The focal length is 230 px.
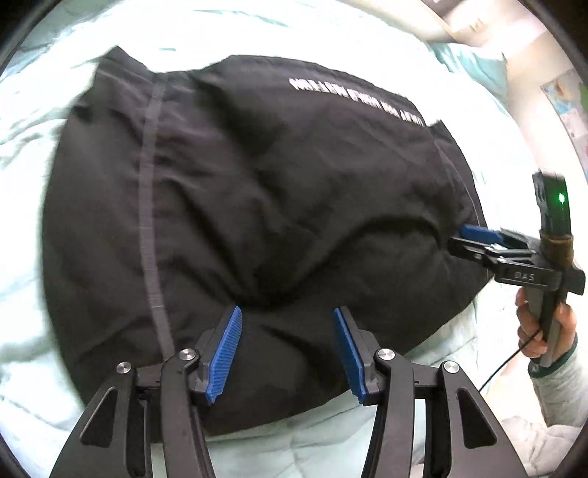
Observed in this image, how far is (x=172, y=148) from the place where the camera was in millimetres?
138

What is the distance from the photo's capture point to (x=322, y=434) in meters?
0.146

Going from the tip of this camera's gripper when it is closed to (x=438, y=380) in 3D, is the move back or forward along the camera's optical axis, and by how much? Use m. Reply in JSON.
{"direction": "back", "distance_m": 0.072}

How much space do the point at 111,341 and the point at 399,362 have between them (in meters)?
0.157

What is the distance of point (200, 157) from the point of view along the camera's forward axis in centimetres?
14.2

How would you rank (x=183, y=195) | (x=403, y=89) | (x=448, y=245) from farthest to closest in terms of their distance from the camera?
(x=403, y=89)
(x=448, y=245)
(x=183, y=195)

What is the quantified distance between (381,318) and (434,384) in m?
0.104

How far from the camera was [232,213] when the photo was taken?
0.144 meters

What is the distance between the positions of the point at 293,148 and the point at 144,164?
0.362 ft

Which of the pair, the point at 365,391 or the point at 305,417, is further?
the point at 305,417

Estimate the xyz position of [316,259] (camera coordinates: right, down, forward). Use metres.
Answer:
(0.018, 0.007, 0.151)

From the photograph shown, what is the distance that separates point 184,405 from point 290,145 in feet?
0.515

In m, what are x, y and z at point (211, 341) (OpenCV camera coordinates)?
(-0.032, 0.037, 0.083)

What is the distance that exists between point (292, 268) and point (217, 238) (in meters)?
0.053

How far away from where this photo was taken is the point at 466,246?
0.585 ft

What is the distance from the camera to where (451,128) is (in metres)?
0.434

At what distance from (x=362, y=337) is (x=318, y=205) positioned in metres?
0.093

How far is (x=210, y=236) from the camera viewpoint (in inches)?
5.58

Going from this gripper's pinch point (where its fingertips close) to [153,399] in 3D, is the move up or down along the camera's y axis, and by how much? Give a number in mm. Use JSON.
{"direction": "down", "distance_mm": 20}

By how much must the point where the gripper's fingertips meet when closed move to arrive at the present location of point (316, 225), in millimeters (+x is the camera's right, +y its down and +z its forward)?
(18, -51, 20)

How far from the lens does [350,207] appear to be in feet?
0.508

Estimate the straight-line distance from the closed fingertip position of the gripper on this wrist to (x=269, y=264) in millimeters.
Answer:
34

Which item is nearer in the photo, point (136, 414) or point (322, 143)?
point (136, 414)

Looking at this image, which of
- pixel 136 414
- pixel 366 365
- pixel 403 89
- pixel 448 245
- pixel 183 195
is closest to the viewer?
pixel 136 414

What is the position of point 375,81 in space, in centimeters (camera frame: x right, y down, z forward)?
(17.4, -34.0, 33.8)

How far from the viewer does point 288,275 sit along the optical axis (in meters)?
0.151

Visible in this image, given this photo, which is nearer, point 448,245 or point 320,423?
point 320,423
